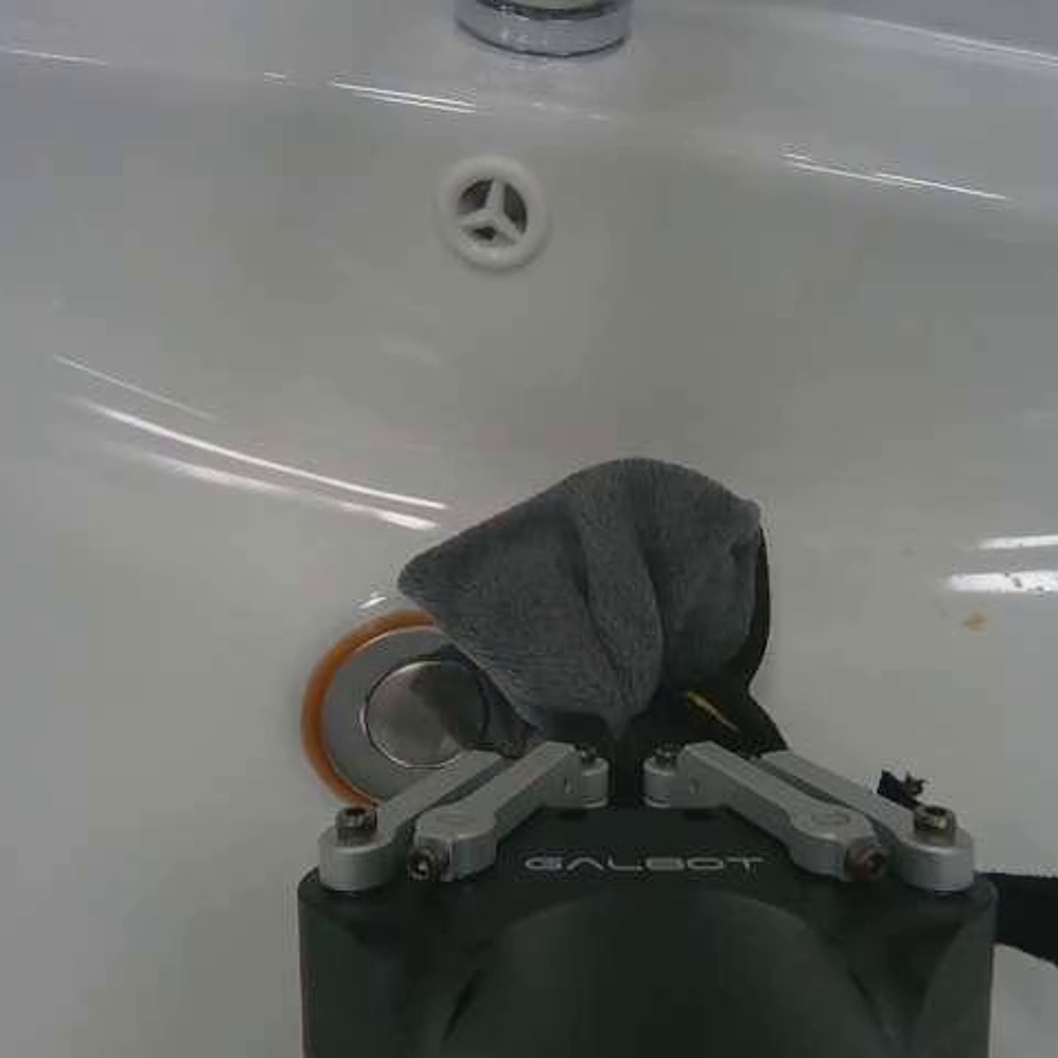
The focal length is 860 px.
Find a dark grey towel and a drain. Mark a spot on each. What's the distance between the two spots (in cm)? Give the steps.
Dark grey towel: at (594, 596), depth ≈ 18.1 cm
Drain: at (490, 199), depth ≈ 20.5 cm
Difference in the image plane ≈ 9.7 cm
Depth difference = 20.5 - 18.1 = 2.4 cm
Straight-line distance = sqrt(difference in the image plane^2 + depth difference^2) = sqrt(9.7^2 + 2.4^2) = 10.0 cm
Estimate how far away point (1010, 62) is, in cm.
23.7
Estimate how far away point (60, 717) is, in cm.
22.7
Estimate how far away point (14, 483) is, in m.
0.241
